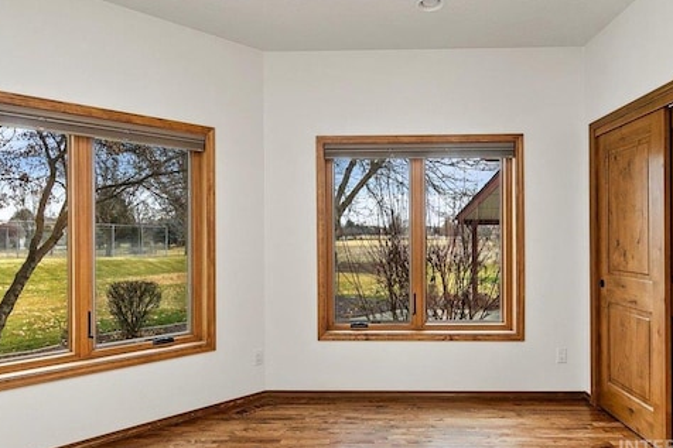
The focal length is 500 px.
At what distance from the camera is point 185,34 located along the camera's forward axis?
352 centimetres

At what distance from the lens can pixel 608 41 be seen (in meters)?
3.42

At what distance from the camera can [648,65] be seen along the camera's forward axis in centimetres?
293

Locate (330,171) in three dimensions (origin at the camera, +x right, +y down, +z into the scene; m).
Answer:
(-0.05, -0.42, 4.00)

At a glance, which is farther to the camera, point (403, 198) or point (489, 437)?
point (403, 198)

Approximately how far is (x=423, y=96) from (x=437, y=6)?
84 cm

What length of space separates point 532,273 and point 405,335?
3.57 feet

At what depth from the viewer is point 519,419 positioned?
3411 mm

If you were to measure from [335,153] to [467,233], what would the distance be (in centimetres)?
122

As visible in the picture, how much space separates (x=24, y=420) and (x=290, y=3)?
288 cm

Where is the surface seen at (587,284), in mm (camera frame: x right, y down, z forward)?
(1865, 452, 3715)

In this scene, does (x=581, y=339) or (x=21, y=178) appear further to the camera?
(x=581, y=339)

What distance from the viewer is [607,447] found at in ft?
9.71

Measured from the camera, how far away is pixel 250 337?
3.86 m

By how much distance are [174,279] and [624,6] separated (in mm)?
3487

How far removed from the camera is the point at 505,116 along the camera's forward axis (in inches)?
151

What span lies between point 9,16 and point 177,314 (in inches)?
82.2

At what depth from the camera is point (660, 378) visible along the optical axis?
9.45 ft

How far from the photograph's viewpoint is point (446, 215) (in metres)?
3.99

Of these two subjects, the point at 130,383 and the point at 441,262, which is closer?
the point at 130,383

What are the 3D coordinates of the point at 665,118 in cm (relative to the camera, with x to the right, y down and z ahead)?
(187, -60, 284)
